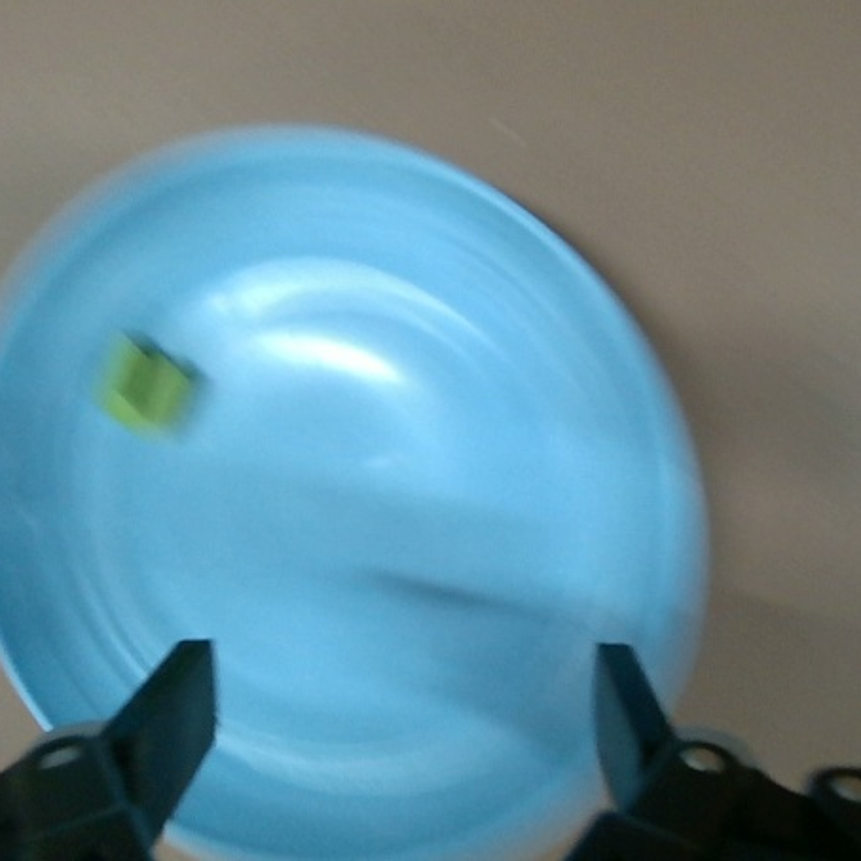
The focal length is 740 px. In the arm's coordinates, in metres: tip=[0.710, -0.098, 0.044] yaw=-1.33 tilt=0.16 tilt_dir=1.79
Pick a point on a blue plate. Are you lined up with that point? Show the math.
Blue plate: pixel (302, 406)
Spot straight below the gripper: (438, 620)
Offset right in the picture: about -0.038 m
Offset up in the picture: about 0.061 m
Picture right, in the arm's axes = (cos(yaw), sin(yaw)) = (cos(-1.33), sin(-1.33)) = (0.238, -0.971)
Picture up, in the arm's axes = (-sin(yaw), cos(yaw)) = (0.971, 0.238)
Move = offset right * picture right + offset up * picture up = -0.038 * (0.238, -0.971) + 0.061 * (0.971, 0.238) = (0.050, 0.051) m
New position = tip + move = (0.710, -0.098) + (0.050, 0.051) = (0.760, -0.047) m
Distance to move = sqrt(0.050^2 + 0.051^2) = 0.071 m
Lined up (within 0.02 m)? 0.071 >= 0.02, so no
